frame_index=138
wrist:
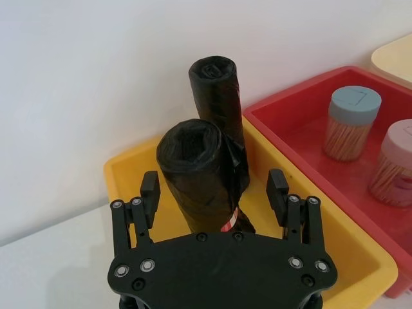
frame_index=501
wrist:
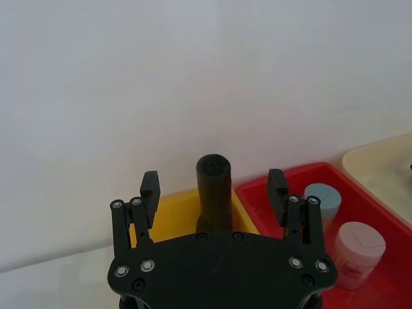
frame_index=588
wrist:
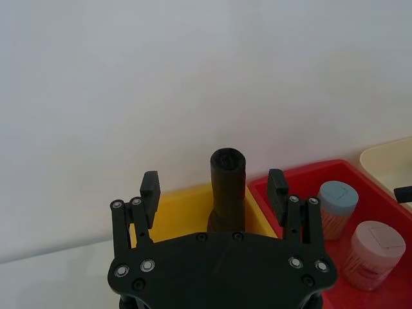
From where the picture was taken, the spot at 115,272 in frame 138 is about 8.9 centimetres away.
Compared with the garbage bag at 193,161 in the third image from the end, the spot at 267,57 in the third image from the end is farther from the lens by 16.4 centimetres.
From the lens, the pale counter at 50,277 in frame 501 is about 37.9 centimetres away.
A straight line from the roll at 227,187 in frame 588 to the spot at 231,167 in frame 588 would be 2.4 centimetres long.
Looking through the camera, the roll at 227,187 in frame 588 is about 29.8 centimetres away.
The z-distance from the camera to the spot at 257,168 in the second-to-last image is 41.2 centimetres.
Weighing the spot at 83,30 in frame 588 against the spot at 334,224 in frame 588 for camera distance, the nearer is the spot at 83,30 in frame 588.
